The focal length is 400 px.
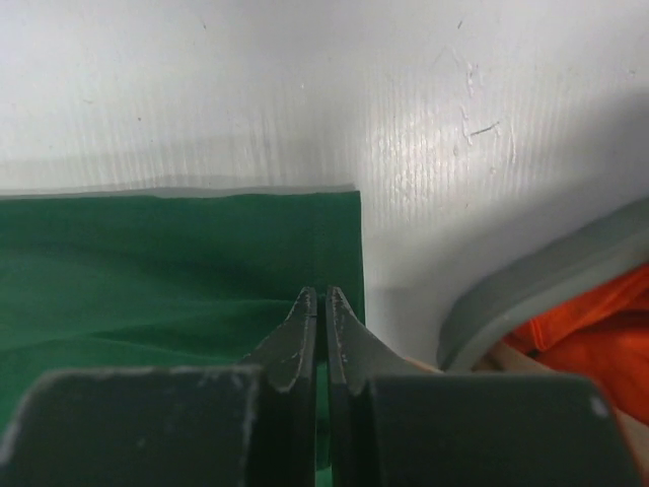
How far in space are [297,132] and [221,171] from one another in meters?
0.042

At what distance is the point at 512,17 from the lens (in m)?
0.168

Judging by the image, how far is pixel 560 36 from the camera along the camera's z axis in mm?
170

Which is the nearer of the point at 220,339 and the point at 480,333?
the point at 480,333

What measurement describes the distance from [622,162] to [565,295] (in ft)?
0.296

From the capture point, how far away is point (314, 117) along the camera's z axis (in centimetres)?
18.3

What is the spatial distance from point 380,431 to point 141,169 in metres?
0.195

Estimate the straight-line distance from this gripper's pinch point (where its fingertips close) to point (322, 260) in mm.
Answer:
46

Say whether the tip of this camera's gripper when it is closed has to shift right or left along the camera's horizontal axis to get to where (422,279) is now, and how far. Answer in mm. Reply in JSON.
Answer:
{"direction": "right", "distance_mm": 52}

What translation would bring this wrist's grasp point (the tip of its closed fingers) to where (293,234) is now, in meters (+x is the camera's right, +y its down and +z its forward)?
(-0.014, -0.023, 0.043)

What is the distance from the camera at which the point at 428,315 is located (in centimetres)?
21.4

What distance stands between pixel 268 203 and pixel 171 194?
0.049 metres

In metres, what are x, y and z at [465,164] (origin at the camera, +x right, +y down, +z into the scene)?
(0.067, -0.039, 0.189)

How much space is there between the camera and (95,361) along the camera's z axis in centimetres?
19.9

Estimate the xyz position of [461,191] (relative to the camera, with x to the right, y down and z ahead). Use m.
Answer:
(0.066, -0.027, 0.193)

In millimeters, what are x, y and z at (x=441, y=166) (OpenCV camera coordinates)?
(55, -38, 189)

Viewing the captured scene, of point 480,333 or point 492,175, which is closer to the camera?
point 480,333

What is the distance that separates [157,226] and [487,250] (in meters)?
0.166

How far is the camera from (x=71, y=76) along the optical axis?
18.0 centimetres

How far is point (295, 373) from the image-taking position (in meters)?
0.073

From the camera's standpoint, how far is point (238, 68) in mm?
177

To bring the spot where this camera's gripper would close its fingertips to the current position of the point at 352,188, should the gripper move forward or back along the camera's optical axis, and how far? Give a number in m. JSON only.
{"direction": "forward", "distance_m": 0.044}

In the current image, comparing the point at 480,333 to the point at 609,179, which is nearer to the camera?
the point at 480,333

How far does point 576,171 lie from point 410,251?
87 mm

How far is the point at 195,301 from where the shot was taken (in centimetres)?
19.4
